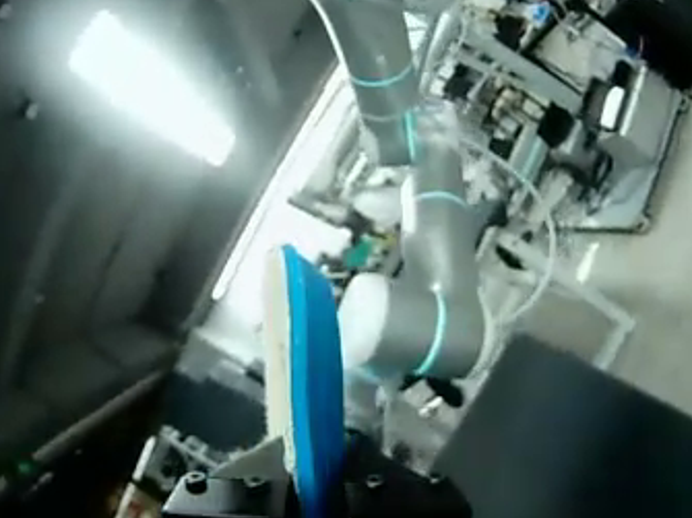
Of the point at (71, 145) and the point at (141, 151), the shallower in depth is the point at (71, 145).
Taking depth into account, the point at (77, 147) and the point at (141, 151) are seventy-eight centimetres apart.
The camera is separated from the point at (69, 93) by two hundred twelve centimetres.
